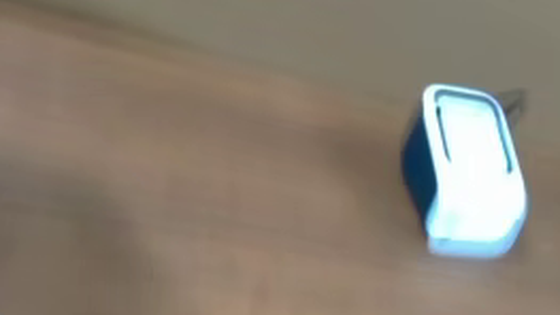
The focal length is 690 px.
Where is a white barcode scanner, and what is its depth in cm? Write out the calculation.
Location: (460, 164)
Edges: (438, 85), (483, 256)
Size in pixels = √((483 - 438)² + (256 - 85)²) = 177 px
Real size ≈ 15.8 cm
Depth = focal length × real size / size in pixels = 690 × 15.8 / 177 = 61.6 cm
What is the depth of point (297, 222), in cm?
56.5
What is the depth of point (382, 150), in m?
0.70
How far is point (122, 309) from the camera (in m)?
0.44
